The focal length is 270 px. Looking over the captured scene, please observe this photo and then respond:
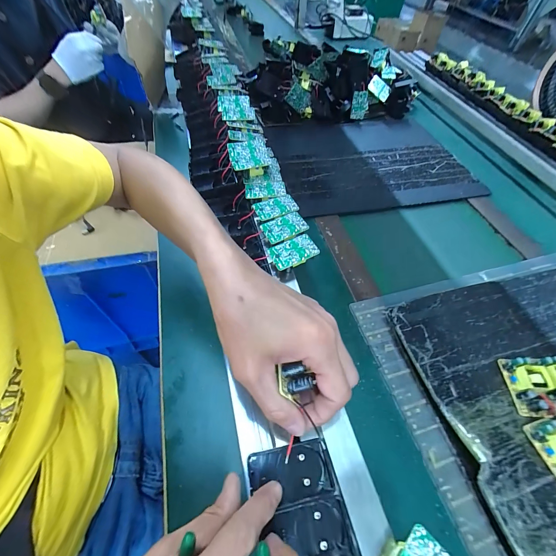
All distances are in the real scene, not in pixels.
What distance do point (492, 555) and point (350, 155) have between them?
2.272ft

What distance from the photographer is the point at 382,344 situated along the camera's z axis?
384 mm

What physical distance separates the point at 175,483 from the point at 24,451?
0.545ft

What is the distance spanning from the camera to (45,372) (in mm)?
305

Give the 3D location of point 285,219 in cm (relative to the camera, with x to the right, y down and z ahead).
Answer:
(1.0, -8.5, 40.0)

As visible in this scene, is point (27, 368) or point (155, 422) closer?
point (27, 368)

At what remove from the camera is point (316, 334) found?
189 millimetres

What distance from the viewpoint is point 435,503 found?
0.288 m

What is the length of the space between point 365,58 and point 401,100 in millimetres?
147

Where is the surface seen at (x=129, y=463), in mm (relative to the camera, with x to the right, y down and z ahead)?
(-197, 245, 362)

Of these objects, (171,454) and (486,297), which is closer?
(171,454)

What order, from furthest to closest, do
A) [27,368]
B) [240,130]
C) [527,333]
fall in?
1. [240,130]
2. [527,333]
3. [27,368]

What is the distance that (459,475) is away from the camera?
298 mm

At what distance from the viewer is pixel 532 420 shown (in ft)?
0.990

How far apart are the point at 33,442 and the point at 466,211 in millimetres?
779

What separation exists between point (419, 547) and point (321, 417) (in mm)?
121

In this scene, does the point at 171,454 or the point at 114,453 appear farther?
the point at 114,453

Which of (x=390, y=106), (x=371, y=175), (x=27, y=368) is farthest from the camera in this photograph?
(x=390, y=106)

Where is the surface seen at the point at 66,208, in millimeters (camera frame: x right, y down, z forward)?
(-203, -67, 264)

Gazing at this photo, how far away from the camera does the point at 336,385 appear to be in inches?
7.63

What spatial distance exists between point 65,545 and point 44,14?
1.203 metres

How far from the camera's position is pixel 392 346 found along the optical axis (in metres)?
0.384

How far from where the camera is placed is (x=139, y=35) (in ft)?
2.064
